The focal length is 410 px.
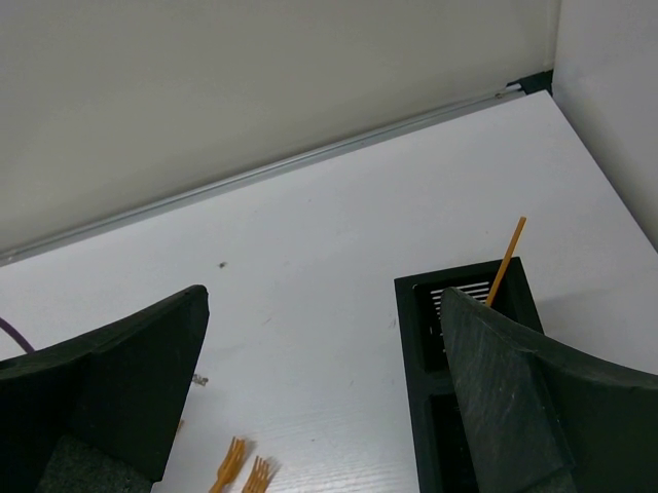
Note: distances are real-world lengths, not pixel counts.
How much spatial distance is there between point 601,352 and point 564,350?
14.85 inches

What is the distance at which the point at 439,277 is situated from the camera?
1.131ft

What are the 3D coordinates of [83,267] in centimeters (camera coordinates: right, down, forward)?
(-44.6, 4.2, 70.1)

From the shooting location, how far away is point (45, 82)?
0.53 metres

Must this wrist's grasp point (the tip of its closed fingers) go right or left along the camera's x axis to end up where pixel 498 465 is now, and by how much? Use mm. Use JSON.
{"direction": "right", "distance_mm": 44}

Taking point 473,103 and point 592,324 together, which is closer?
point 592,324

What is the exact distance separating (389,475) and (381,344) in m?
0.13

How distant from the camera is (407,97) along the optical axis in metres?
0.63

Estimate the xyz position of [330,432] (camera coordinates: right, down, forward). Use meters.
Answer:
(-0.008, 0.203, 0.430)

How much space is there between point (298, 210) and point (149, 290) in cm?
26.3

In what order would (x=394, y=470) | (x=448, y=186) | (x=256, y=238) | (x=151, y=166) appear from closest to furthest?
(x=394, y=470) → (x=448, y=186) → (x=256, y=238) → (x=151, y=166)

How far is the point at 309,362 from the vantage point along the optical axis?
1.574 ft

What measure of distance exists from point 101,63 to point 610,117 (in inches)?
25.24

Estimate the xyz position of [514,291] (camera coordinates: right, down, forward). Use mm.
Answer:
(141, 38, 321)

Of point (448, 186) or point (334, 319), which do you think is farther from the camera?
point (448, 186)

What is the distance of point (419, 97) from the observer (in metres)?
0.63

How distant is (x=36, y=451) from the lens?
6.6 cm

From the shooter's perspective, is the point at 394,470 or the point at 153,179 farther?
the point at 153,179

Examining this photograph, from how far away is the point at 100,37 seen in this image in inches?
19.36

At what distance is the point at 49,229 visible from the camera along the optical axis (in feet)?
2.61

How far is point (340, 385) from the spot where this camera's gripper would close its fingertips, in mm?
336

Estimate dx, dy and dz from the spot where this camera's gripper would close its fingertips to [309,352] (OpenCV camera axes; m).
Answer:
(-0.028, 0.113, 0.337)

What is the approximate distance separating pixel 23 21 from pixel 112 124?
16.1 centimetres

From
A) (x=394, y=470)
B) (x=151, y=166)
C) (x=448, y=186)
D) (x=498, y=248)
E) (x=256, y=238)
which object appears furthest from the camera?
(x=151, y=166)

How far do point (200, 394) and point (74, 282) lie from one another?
0.36m

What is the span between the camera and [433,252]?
19.91 inches

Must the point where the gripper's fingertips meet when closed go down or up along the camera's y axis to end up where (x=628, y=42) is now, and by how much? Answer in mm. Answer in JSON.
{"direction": "up", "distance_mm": 223}
